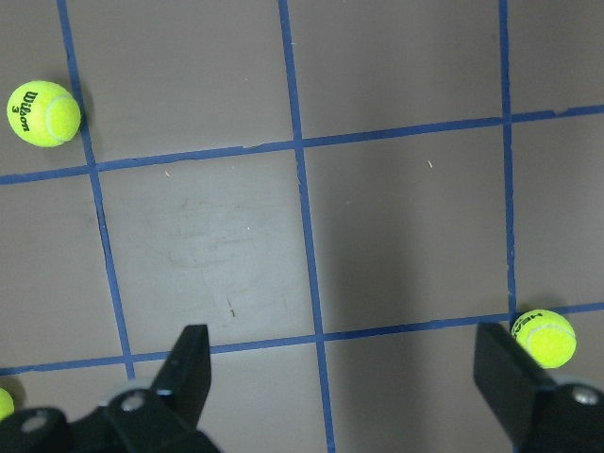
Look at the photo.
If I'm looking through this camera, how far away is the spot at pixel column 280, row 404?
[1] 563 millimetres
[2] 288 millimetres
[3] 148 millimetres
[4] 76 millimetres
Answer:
1
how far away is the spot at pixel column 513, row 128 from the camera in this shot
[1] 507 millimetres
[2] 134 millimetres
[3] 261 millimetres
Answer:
1
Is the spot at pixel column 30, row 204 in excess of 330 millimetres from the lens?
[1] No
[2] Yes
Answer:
2
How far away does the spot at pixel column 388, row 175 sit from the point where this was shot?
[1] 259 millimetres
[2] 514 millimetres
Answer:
2
